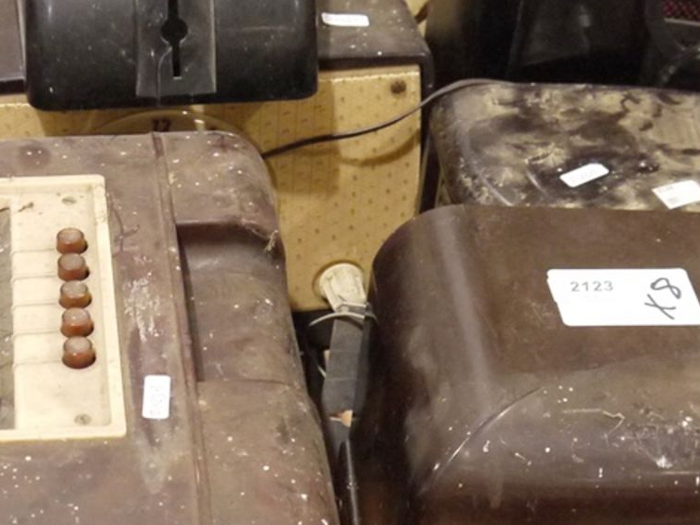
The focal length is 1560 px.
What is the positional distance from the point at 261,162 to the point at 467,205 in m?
0.16

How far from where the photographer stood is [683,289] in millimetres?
1017

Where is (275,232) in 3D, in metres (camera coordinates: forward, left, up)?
(1.05, 0.05, 0.02)

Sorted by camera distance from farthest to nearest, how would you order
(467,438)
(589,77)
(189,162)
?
(589,77) → (189,162) → (467,438)

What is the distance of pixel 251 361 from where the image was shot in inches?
37.4

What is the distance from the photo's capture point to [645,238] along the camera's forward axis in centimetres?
106

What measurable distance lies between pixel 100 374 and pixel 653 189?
1.61 ft

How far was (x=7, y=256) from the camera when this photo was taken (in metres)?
0.98

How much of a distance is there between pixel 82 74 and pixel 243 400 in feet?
1.21

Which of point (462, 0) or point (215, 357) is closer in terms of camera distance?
point (215, 357)

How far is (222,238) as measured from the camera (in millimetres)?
1031

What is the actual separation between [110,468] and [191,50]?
1.41ft

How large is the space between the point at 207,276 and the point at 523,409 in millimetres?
228

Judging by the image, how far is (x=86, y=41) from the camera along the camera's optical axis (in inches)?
45.4

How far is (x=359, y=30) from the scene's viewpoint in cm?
133

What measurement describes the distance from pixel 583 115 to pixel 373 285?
0.28m

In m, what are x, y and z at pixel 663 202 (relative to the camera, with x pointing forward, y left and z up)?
(1.18, -0.23, 0.04)

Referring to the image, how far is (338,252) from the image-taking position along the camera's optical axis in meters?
1.40

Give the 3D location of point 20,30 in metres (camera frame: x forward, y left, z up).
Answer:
(1.26, 0.27, 0.19)

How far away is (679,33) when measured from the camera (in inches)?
52.3

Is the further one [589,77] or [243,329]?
[589,77]

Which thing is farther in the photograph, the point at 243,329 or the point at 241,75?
the point at 241,75

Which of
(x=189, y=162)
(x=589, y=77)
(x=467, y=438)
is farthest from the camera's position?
(x=589, y=77)
